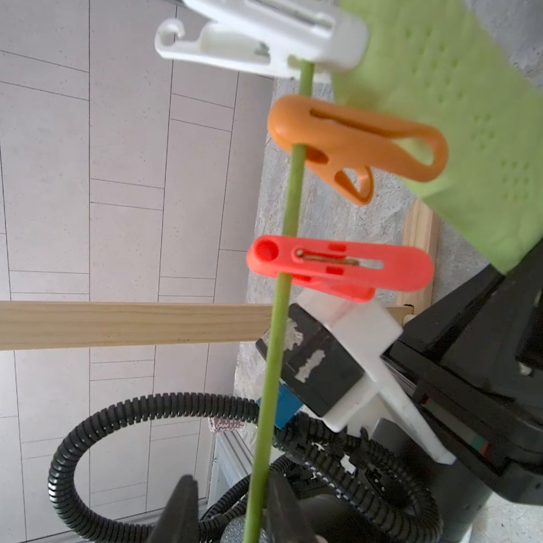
The hand-frame displacement from the fingertips to the white clothespin at (x=272, y=29) is 0.012 metres right, 0.110 metres up and 0.051 metres forward.
